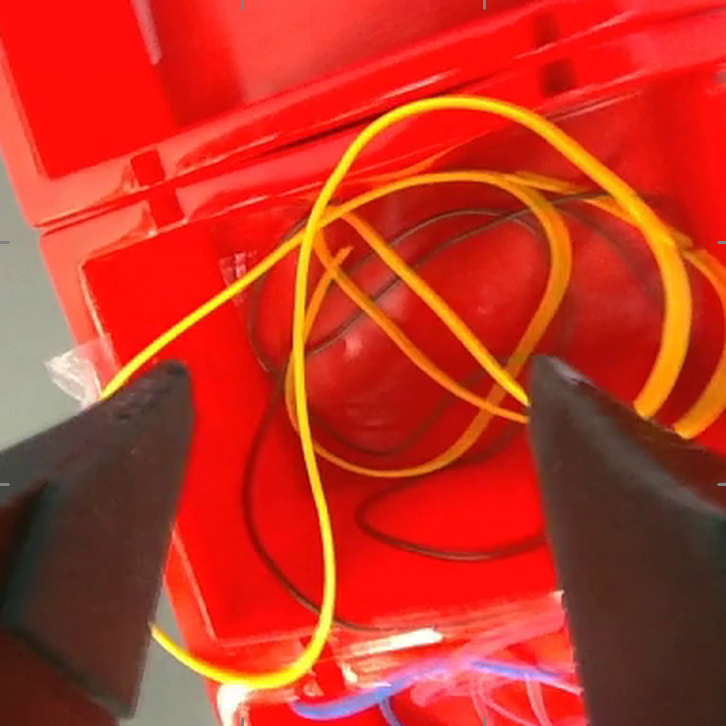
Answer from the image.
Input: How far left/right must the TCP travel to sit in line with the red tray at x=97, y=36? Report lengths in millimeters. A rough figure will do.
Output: left: 73 mm
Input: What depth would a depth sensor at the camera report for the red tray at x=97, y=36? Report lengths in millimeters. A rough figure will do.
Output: 206 mm
